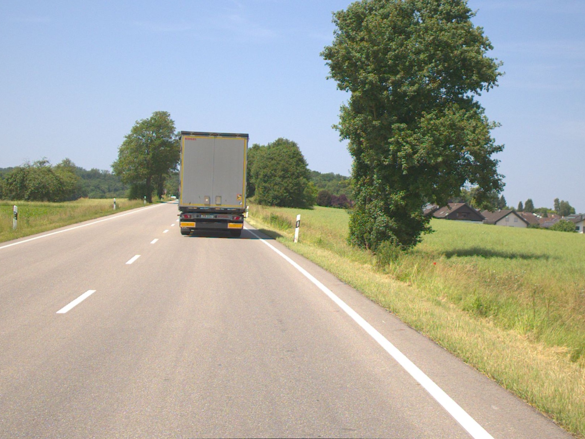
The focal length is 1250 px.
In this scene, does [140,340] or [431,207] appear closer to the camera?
[140,340]

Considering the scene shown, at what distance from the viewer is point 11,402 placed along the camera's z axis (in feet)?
30.9

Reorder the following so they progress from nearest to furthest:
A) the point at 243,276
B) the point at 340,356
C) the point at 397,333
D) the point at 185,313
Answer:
the point at 340,356 < the point at 397,333 < the point at 185,313 < the point at 243,276

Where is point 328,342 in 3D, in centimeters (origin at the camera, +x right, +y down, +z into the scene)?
(39, 131, 1349)

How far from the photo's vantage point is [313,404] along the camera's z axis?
30.9 ft

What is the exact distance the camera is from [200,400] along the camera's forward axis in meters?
9.51

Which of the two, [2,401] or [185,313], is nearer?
[2,401]

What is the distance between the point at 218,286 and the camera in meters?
21.4

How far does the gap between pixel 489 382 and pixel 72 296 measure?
32.9ft

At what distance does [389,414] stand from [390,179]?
33.6 metres

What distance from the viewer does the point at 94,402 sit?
9286mm

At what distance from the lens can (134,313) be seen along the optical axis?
648 inches

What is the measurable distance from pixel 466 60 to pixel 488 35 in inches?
53.6

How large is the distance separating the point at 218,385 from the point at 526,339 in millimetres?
6241

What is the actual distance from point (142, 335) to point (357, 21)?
3125 centimetres

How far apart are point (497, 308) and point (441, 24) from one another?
2342 cm

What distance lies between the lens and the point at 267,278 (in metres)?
23.8

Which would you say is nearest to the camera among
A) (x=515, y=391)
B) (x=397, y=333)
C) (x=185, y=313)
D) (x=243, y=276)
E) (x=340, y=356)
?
(x=515, y=391)

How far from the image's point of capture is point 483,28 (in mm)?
43905

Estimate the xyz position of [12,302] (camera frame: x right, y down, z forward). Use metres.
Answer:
(-4.00, 1.18, 17.85)

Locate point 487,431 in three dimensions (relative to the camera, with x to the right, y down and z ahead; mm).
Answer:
(1295, 1396, 8334)

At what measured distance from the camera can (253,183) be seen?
4641cm
